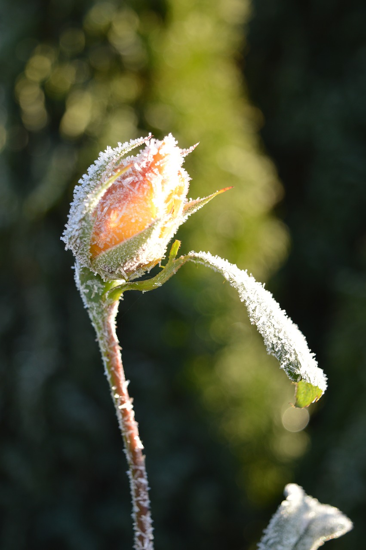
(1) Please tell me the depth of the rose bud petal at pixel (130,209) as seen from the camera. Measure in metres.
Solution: Its depth is about 0.142 m.
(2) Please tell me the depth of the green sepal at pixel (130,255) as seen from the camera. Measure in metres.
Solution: Its depth is about 0.142 m.
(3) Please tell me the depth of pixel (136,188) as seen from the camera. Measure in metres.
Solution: Its depth is about 0.142 m.
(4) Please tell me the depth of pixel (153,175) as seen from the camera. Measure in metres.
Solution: Its depth is about 0.141 m.
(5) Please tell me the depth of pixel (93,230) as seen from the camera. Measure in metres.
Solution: Its depth is about 0.143 m.
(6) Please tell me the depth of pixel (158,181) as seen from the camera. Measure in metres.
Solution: Its depth is about 0.140 m.
